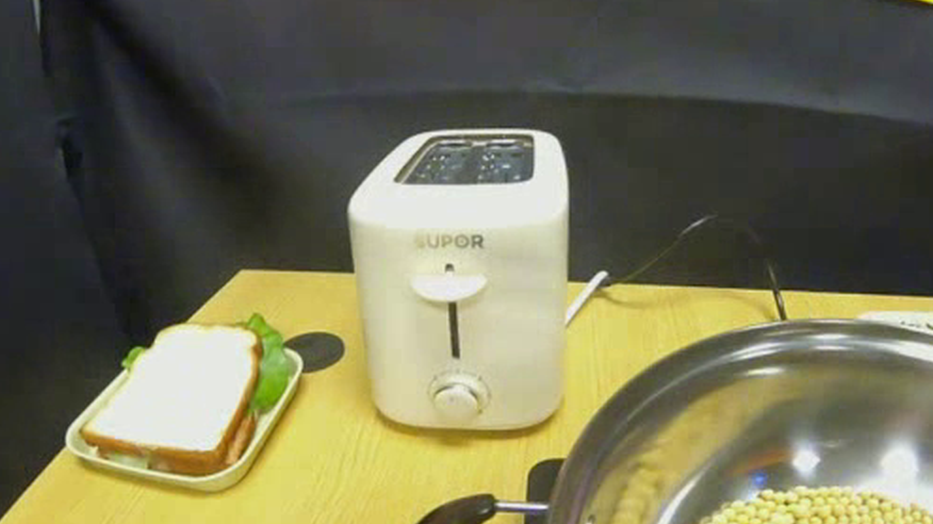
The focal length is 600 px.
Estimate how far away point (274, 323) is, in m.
0.472
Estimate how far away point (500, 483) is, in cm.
31.1
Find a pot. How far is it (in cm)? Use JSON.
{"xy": [888, 409], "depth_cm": 23.4}
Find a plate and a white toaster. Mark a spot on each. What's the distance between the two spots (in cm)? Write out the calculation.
Plate: at (83, 451), depth ≈ 28.6 cm
White toaster: at (460, 202), depth ≈ 28.7 cm
Difference across the image ≈ 27.4 cm
Depth difference = 28.7 − 28.6 = 0.1 cm
Straight-line distance = √(difference across the image² + depth difference²) = √(27.4² + 0.1²) = 27.4 cm
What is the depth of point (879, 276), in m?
0.602
